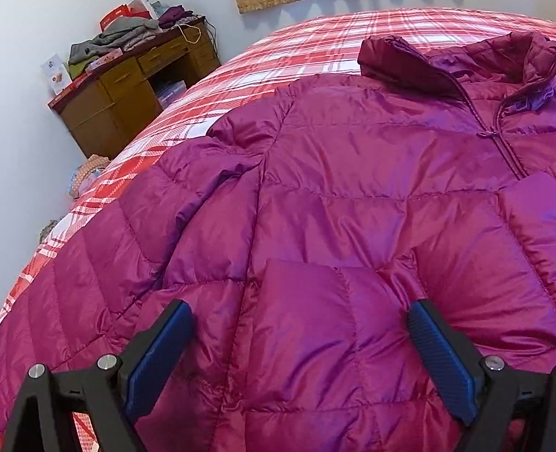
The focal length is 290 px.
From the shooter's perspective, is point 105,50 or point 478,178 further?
point 105,50

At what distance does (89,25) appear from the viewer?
4.343 feet

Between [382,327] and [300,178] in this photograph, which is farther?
[300,178]

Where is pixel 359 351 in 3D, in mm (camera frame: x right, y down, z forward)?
(28, 43, 89)

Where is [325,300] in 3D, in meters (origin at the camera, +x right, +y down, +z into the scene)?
(0.017, 0.028, 0.103)

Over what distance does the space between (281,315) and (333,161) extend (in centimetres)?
9.1

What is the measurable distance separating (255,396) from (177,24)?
2080 mm

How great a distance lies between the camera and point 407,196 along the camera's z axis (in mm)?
126

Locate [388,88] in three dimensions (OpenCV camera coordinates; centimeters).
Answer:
(8.8, -11.2, 20.0)

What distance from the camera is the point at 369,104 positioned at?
18.7 cm

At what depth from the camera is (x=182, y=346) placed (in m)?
0.097

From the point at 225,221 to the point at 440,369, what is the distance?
0.112 meters

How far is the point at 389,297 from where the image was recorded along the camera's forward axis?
10.4cm

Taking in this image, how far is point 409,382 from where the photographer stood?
79 mm

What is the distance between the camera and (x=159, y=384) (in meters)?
0.075

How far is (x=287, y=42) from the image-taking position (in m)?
0.608

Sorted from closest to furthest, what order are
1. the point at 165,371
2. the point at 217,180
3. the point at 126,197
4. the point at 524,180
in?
1. the point at 165,371
2. the point at 524,180
3. the point at 217,180
4. the point at 126,197

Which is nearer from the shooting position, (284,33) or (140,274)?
(140,274)

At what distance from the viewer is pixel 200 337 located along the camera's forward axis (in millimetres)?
105

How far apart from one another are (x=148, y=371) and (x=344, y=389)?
0.202ft

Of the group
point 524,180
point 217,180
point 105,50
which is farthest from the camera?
point 105,50

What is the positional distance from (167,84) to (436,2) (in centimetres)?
184.6

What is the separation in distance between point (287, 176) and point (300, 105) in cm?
9.5
